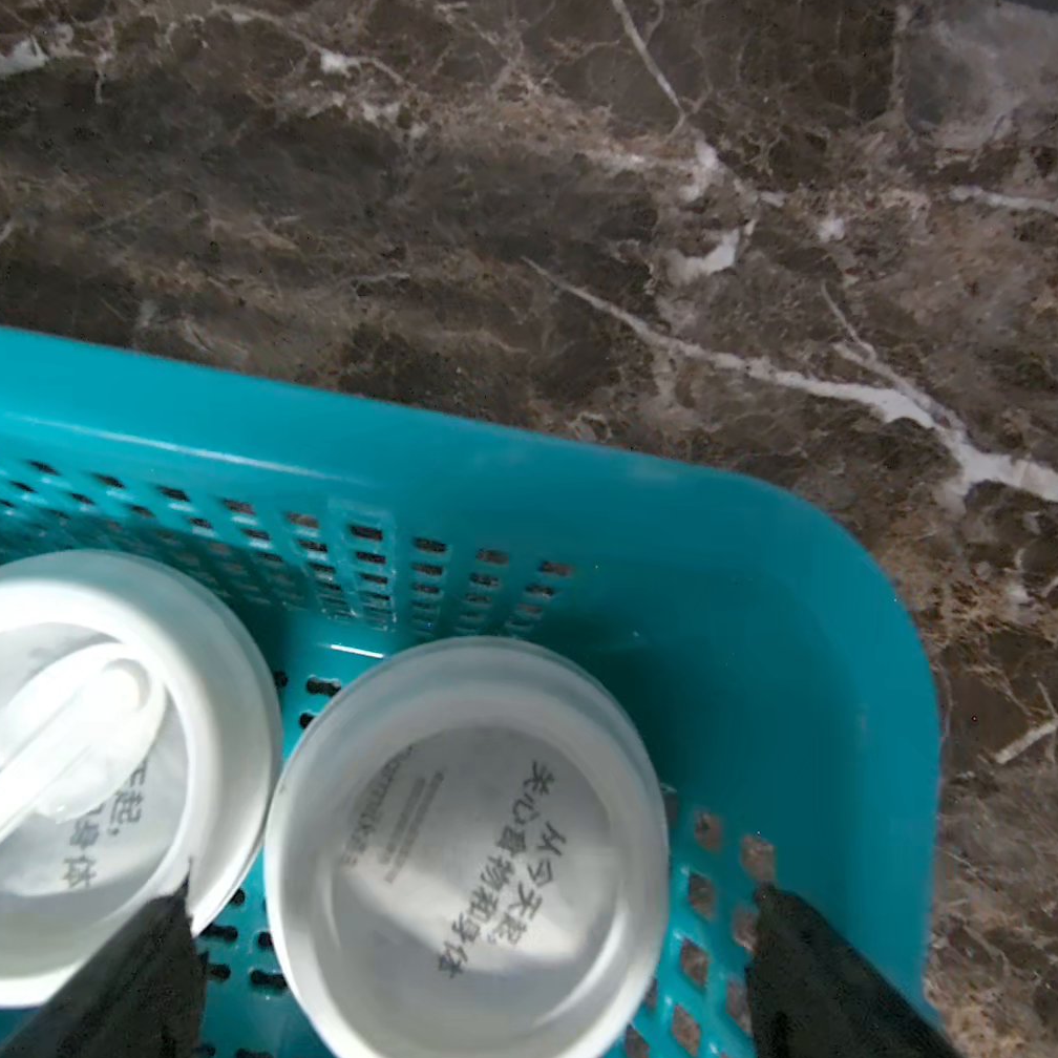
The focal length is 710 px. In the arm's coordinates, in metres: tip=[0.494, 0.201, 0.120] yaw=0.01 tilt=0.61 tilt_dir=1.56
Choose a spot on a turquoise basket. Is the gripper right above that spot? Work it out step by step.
Turquoise basket: pixel (374, 525)
Spot straight below the gripper: (466, 853)
Offset right in the image ≈ -0.015 m
Offset up in the image ≈ 0.052 m
Image right, in the arm's axes = (cos(yaw), sin(yaw)) = (cos(0.01), sin(0.01)) = (1.000, 0.010)
Image up, in the arm's axes = (-sin(yaw), cos(yaw)) = (-0.010, 1.000)
Move = offset right × image right + offset up × image up = -0.015 × (1.000, 0.010) + 0.052 × (-0.010, 1.000) = (-0.016, 0.052) m
Target = tip + move = (0.494, 0.201) + (-0.016, 0.052) = (0.478, 0.253) m
Length of the move = √((-0.016)² + 0.052²) = 0.054 m
Lined up (within 0.02 m)? 0.054 ≥ 0.02, so no
